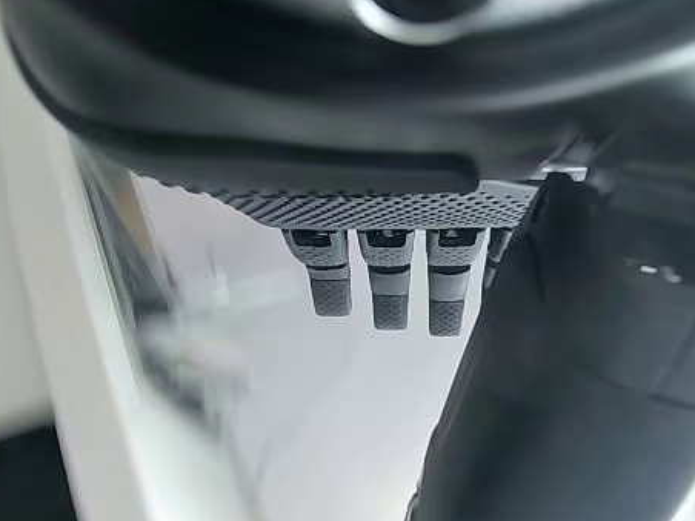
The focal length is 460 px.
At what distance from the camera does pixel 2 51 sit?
54.9 centimetres

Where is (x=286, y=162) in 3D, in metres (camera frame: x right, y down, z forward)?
(-0.008, -0.013, 0.064)

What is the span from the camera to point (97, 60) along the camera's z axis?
0.06m

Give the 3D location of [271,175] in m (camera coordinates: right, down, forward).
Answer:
(-0.010, -0.011, 0.068)

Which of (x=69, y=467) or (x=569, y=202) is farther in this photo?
(x=69, y=467)

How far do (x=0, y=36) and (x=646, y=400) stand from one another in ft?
2.25

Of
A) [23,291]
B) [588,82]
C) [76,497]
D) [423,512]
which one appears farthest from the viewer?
[23,291]

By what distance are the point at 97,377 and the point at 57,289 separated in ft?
0.28

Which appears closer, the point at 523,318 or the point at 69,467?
the point at 523,318

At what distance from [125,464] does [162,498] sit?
4.1 cm

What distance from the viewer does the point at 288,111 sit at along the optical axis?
57mm

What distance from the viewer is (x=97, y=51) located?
56mm

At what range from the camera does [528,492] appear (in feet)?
0.20

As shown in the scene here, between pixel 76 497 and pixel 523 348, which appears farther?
pixel 76 497

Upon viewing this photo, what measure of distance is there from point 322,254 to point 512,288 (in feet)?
0.30

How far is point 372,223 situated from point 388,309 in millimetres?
86

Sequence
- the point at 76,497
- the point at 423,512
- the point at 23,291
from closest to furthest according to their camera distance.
the point at 423,512
the point at 76,497
the point at 23,291

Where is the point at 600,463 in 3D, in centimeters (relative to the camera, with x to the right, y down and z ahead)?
(3.4, 2.7, 5.6)

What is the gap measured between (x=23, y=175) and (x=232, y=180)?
0.48 m

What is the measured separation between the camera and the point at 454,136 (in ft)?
0.18

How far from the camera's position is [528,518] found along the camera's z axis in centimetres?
6.2

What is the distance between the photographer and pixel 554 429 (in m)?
0.06

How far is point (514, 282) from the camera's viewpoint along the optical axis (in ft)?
0.20
